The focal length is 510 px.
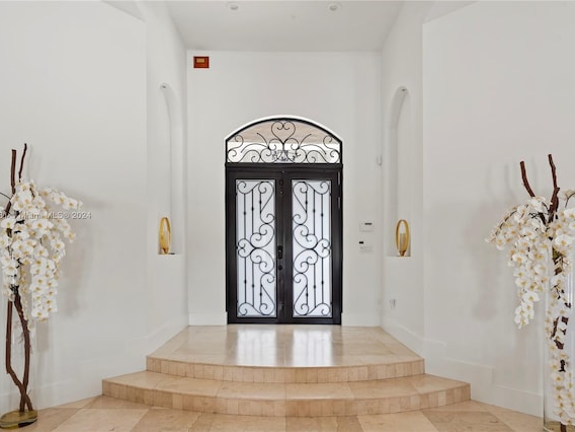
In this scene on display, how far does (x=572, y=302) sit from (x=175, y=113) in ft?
14.9

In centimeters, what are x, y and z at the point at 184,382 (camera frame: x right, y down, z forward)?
(-86, 139, 422)

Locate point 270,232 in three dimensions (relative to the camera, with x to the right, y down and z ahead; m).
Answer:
(-0.22, 0.22, 6.52)

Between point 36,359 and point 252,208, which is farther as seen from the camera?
point 252,208

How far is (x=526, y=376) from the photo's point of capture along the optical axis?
154 inches

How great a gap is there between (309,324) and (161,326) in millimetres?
2059

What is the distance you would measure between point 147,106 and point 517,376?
398cm

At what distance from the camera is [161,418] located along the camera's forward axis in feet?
12.3

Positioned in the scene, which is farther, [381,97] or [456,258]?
[381,97]

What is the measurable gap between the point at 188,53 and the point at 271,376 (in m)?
4.27

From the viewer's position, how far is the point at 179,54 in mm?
6112

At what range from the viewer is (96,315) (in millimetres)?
4322

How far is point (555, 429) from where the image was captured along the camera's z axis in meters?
3.44

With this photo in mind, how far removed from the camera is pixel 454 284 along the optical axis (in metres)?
4.40

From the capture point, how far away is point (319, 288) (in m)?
6.52

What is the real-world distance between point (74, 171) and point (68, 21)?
1247mm

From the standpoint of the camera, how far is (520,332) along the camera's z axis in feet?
13.0

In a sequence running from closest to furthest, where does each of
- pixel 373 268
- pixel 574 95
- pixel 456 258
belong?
pixel 574 95
pixel 456 258
pixel 373 268

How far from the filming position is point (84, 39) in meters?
4.29

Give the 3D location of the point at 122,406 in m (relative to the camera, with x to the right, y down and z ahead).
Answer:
(-1.32, 1.52, 4.03)

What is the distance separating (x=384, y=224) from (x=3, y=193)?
4181 millimetres

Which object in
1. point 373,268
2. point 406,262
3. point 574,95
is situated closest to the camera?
point 574,95

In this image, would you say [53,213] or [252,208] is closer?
[53,213]
